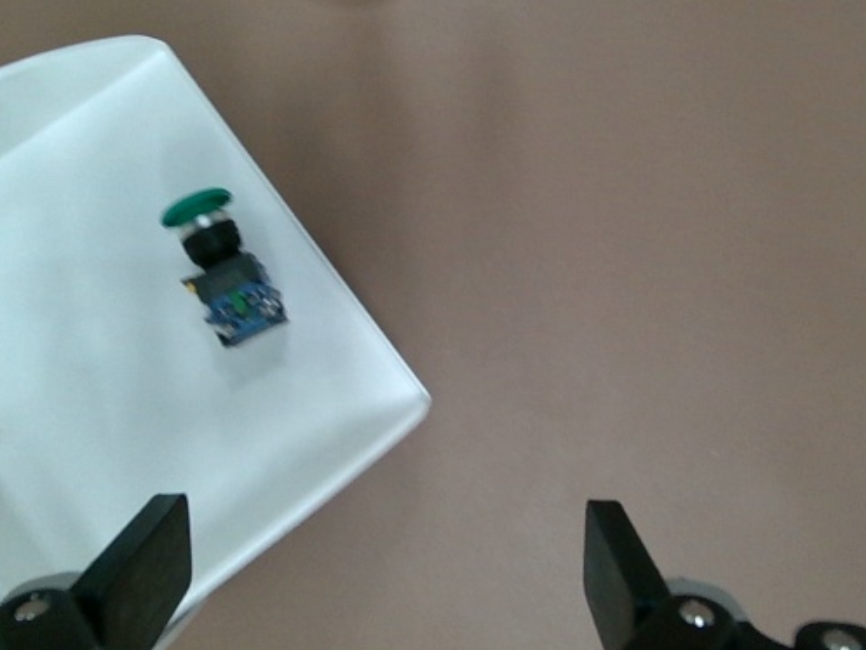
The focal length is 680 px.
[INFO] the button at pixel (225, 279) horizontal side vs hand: left
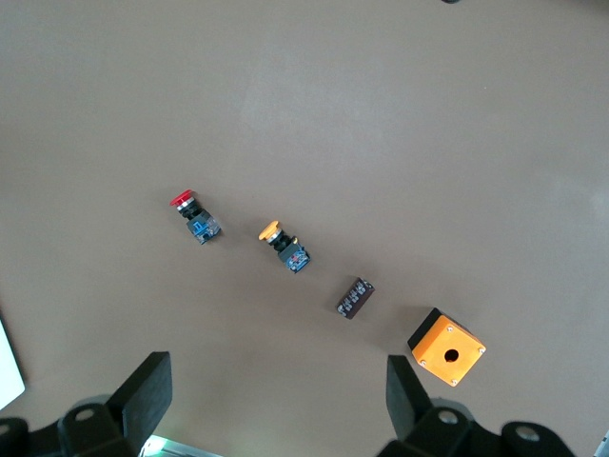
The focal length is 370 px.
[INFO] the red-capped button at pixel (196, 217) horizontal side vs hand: left
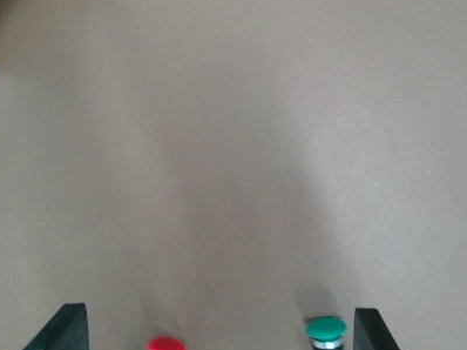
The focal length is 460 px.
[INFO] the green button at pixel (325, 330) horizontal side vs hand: right
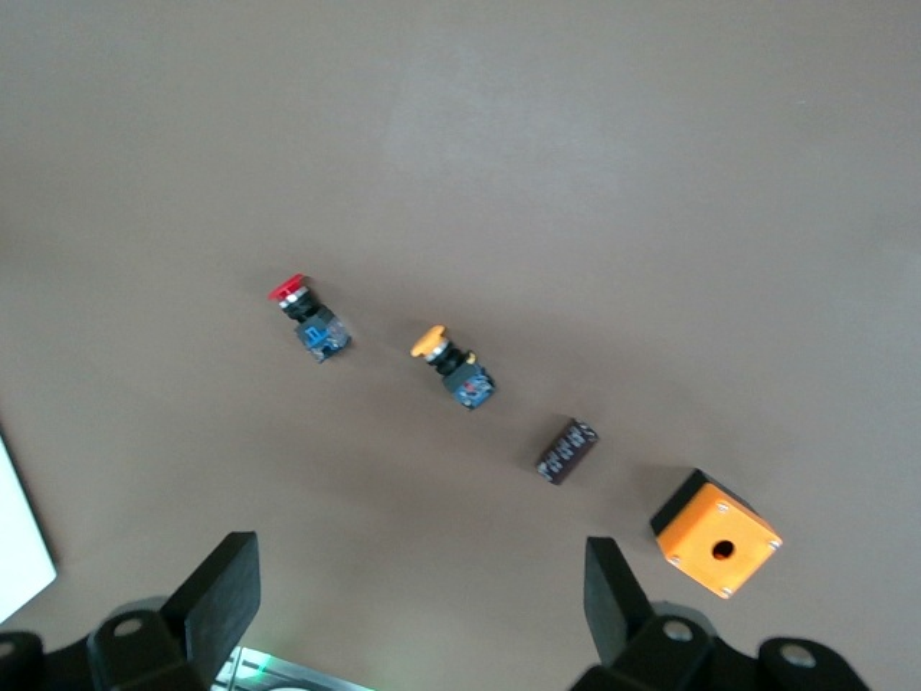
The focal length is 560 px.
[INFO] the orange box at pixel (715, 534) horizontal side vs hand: right
